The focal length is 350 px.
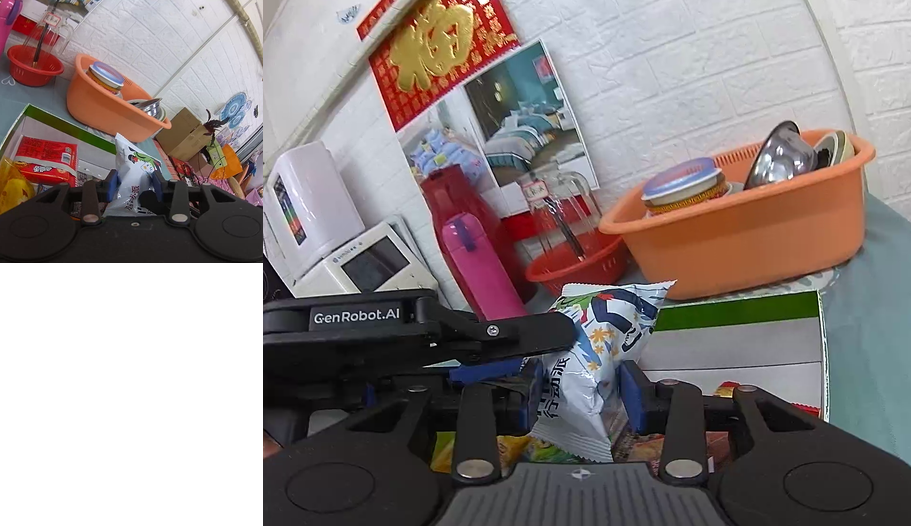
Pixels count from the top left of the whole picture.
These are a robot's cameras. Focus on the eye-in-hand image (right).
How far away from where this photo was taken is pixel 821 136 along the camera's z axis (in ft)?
1.302

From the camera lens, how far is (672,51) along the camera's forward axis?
18.18 inches

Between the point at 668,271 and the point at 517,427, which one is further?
the point at 668,271

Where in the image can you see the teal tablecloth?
(889, 341)

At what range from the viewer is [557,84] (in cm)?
51.5

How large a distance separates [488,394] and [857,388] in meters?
0.237

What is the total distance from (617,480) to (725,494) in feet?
0.063

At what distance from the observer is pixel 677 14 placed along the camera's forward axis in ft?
1.410

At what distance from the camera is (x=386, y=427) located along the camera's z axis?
0.232 ft

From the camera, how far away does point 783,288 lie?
0.321m

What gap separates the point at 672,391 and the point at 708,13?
548mm

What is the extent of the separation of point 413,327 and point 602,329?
6.8cm

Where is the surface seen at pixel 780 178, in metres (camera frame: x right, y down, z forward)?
(0.171, -0.076, 0.278)

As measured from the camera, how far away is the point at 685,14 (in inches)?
16.77

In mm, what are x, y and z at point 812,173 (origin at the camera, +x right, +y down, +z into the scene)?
(191, -78, 250)

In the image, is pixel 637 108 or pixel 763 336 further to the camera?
pixel 637 108

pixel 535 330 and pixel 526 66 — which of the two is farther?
pixel 526 66

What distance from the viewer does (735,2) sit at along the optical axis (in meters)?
0.392
